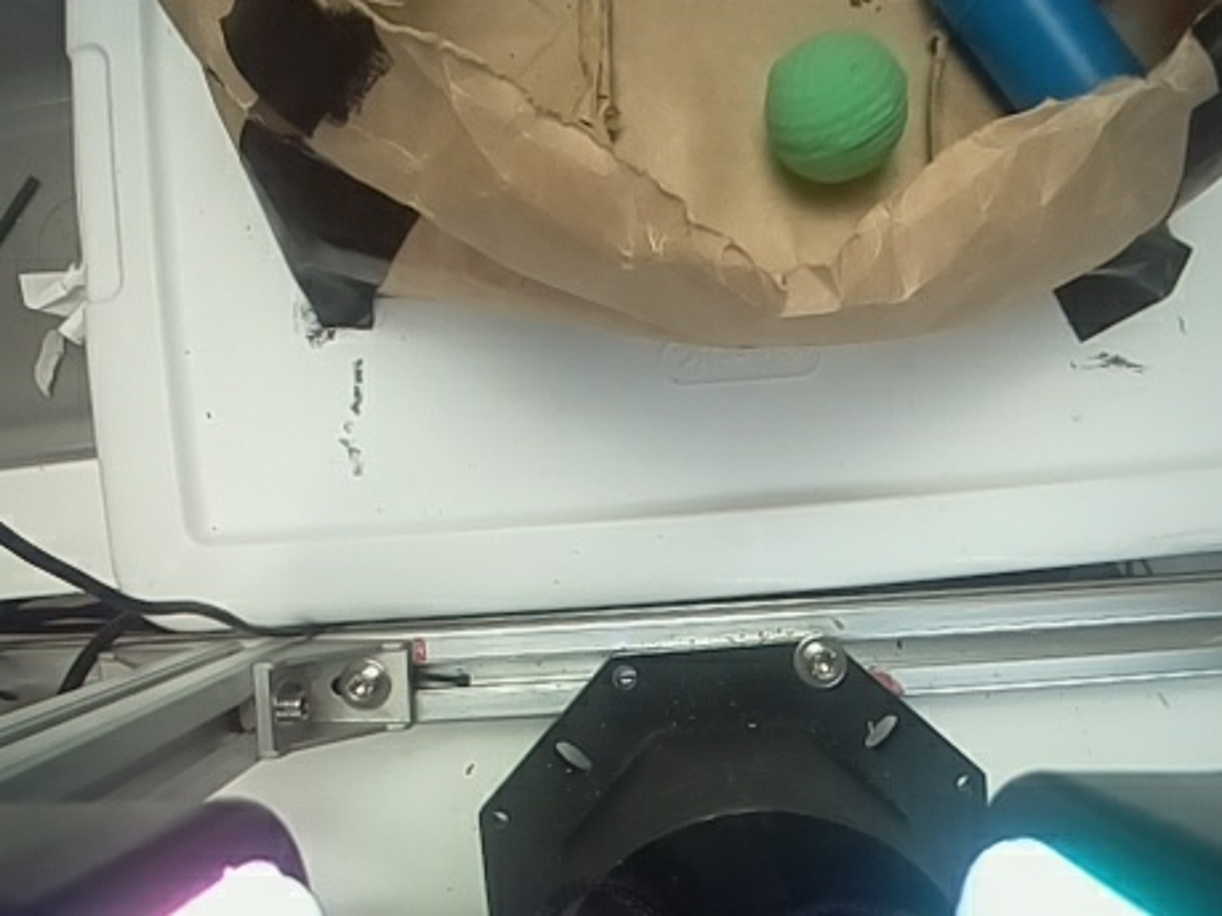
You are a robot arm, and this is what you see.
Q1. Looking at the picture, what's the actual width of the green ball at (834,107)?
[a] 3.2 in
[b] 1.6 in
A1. [b]

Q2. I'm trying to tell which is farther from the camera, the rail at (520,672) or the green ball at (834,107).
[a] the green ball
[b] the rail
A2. [b]

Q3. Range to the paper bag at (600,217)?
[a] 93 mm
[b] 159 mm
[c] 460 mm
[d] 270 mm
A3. [b]

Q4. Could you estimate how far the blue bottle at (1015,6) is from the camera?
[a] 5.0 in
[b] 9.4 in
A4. [b]

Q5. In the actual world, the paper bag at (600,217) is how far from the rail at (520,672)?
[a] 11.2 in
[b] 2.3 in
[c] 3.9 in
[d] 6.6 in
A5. [d]

